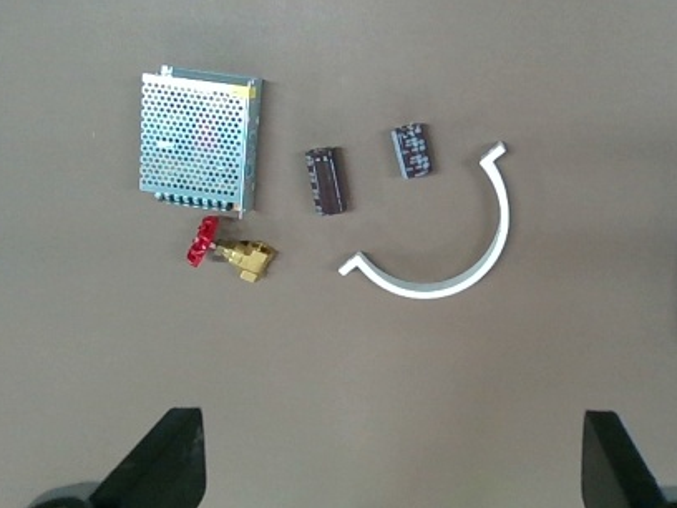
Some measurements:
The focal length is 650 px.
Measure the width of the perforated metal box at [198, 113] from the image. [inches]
4.1 in.
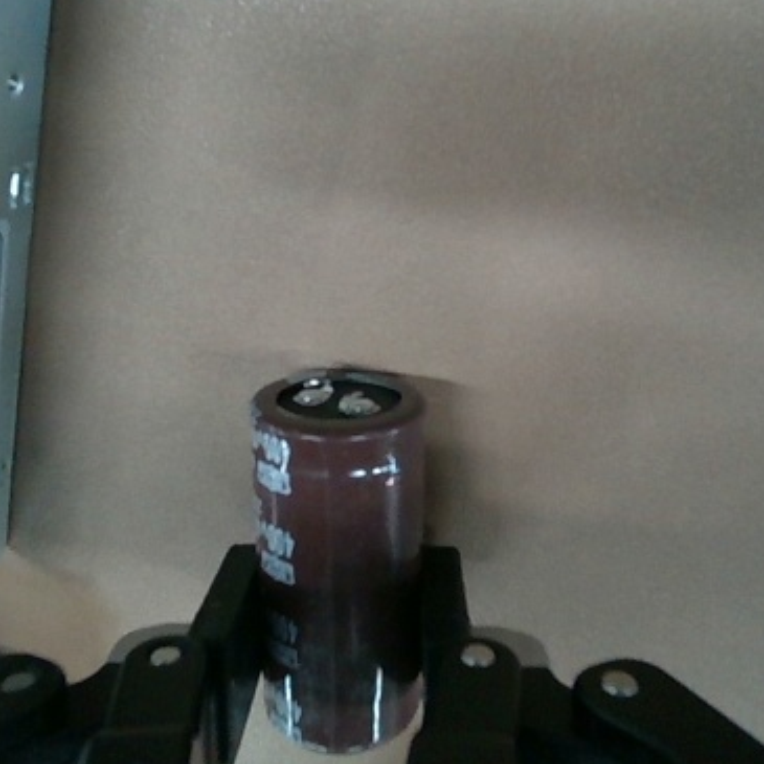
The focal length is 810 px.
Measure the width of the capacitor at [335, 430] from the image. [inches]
1.1 in.
